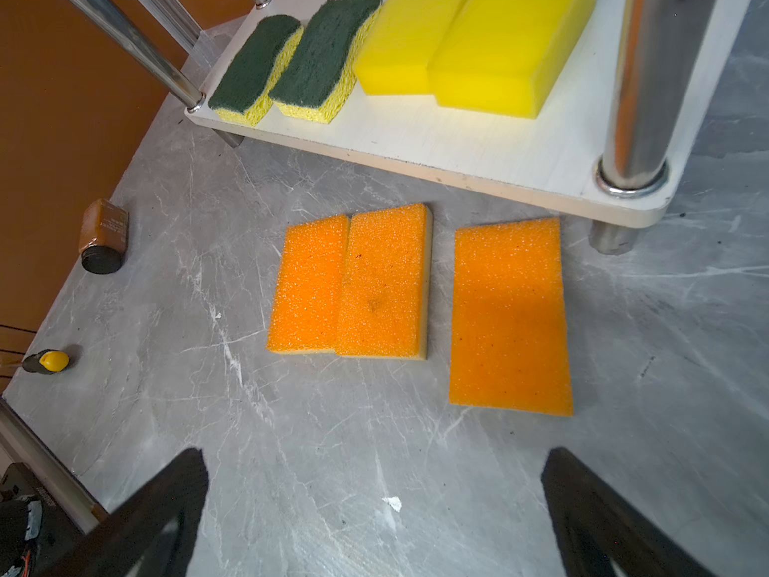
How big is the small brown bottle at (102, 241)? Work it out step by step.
Actual span ≈ 10.6 cm
Opposite edges: (97, 273), (109, 202)
Span in pixels = √((109 − 97)² + (273 − 202)²) = 72 px
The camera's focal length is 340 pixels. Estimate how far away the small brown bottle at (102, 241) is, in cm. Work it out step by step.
Distance = focal length × actual span ÷ span in pixels = 340 × 10.6 ÷ 72 = 50.1 cm
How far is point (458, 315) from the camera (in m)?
0.228
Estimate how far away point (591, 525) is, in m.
0.075
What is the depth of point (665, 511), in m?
0.166
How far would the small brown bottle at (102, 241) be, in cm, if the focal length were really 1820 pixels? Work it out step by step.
Distance = focal length × actual span ÷ span in pixels = 1820 × 10.6 ÷ 72 = 267.9 cm
